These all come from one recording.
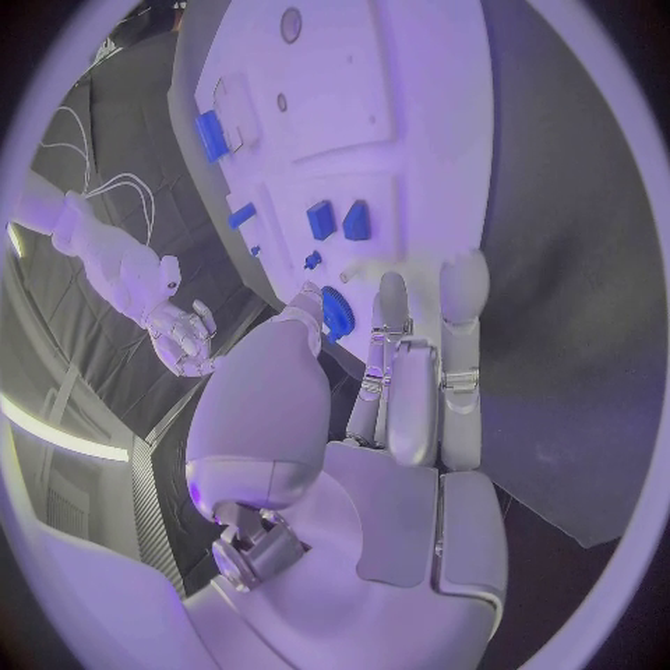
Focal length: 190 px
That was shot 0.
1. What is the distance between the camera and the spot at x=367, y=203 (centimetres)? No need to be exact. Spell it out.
twelve centimetres
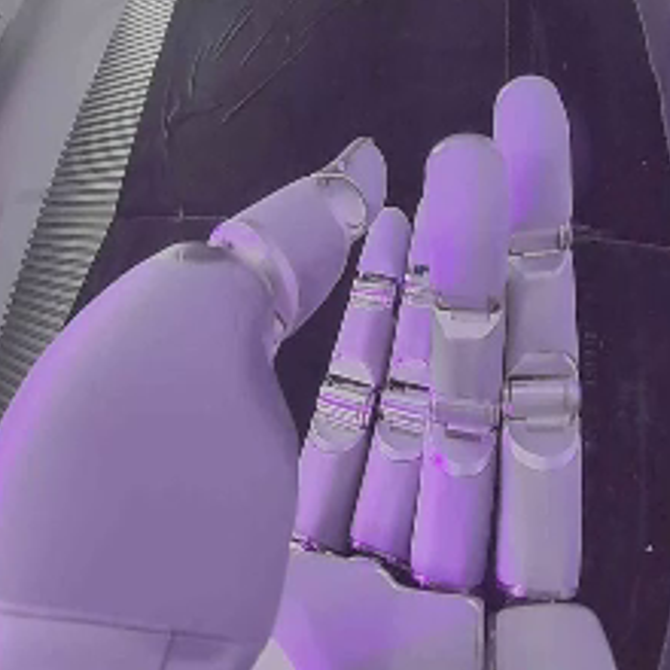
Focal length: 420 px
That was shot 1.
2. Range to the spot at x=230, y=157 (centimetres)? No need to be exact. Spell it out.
ninety-five centimetres
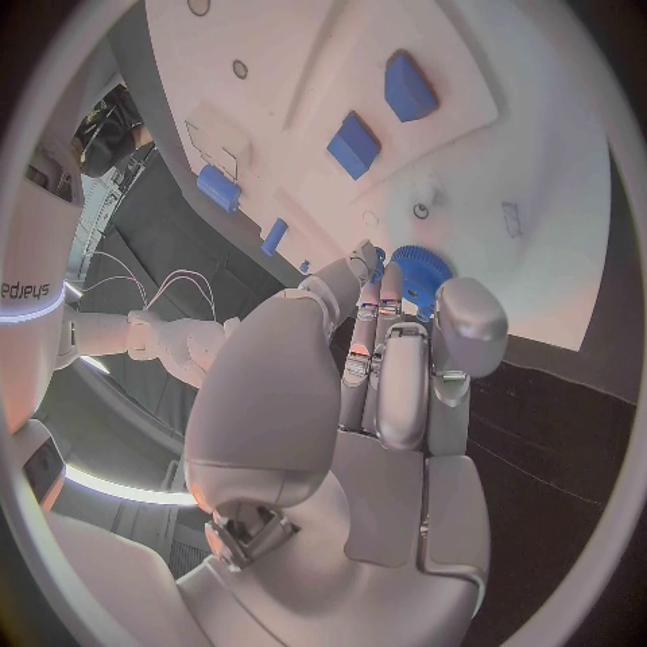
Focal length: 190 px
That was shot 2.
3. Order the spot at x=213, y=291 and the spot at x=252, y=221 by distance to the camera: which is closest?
the spot at x=252, y=221
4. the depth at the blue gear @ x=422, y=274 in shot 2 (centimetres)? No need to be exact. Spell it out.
thirteen centimetres
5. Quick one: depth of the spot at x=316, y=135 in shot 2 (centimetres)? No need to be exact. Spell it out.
nine centimetres
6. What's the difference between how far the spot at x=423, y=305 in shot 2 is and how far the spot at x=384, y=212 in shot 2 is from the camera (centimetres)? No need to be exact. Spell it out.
three centimetres
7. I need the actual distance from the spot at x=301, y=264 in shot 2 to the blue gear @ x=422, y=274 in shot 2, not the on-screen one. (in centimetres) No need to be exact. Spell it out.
twenty-two centimetres
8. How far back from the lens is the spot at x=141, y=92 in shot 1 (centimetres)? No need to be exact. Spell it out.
one hundred fourteen centimetres
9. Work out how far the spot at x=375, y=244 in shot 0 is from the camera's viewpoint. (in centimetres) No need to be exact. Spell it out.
thirteen centimetres
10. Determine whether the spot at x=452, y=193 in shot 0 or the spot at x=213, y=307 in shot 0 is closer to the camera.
the spot at x=452, y=193 in shot 0
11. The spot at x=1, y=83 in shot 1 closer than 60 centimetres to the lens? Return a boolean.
false
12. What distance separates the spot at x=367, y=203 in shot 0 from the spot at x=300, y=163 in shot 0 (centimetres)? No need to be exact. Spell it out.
seven centimetres
